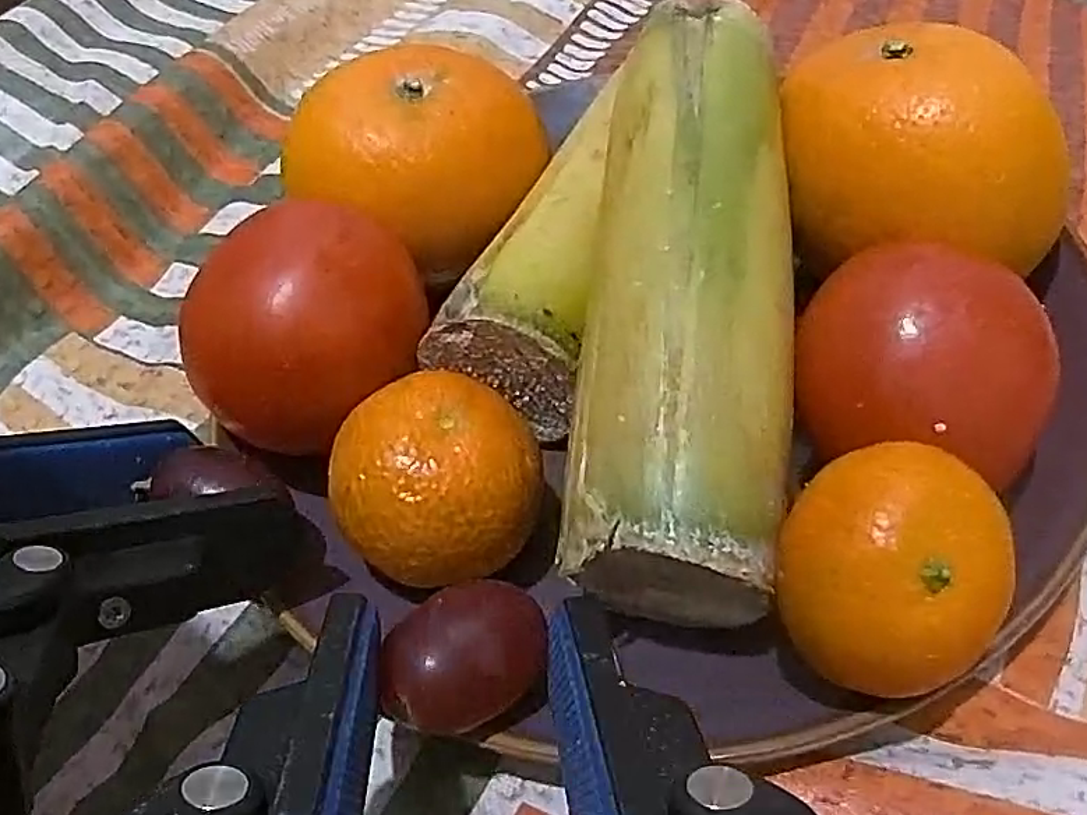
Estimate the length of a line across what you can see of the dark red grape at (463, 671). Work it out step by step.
Real span ≈ 2.1 cm
Edge pixels: (463, 584), (463, 731)
Span in pixels = 731 - 584 = 147 px
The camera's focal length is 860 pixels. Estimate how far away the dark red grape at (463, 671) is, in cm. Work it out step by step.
Depth = focal length * real span / span in pixels = 860 * 2.1 / 147 = 12.3 cm
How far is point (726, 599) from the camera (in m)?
0.12
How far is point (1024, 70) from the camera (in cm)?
13.2
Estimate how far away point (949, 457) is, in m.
0.10
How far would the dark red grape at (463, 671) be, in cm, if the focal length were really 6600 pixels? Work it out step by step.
Depth = focal length * real span / span in pixels = 6600 * 2.1 / 147 = 94.3 cm
